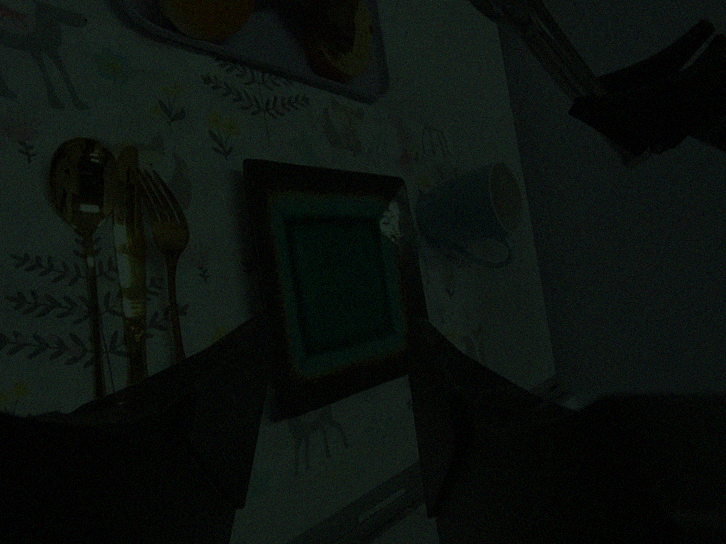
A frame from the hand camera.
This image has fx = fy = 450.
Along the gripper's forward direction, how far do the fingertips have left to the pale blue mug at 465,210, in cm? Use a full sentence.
The fingertips would draw even with the pale blue mug at 465,210 after a forward move of 28.7 cm.
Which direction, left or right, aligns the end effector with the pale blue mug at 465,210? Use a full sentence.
In the photo, the pale blue mug at 465,210 is found to the right of the gripper.
